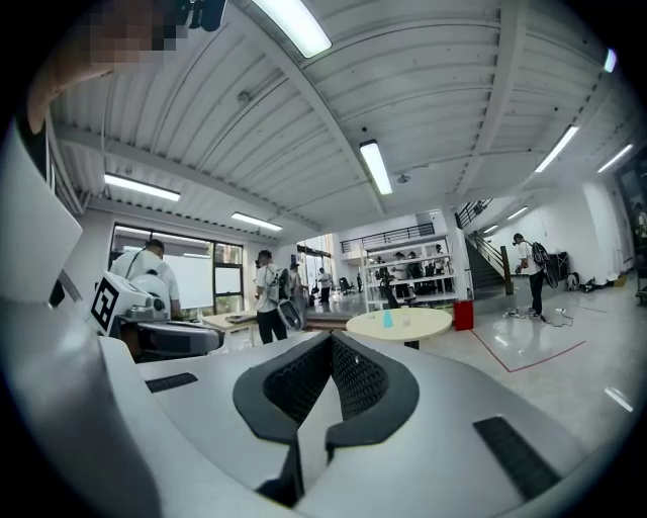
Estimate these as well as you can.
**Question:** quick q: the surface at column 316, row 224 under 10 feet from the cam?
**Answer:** no

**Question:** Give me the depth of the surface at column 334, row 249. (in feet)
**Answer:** about 25.1 feet

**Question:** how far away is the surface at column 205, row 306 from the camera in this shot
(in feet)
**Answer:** about 10.8 feet

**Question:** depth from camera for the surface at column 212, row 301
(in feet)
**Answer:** about 11.4 feet

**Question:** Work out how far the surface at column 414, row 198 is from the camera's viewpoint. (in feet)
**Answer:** about 10.9 feet

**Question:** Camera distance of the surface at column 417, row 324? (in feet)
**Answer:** about 3.7 feet

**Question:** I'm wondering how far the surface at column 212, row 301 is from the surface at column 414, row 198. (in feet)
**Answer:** about 19.3 feet

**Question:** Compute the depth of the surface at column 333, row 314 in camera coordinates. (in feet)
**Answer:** about 13.7 feet

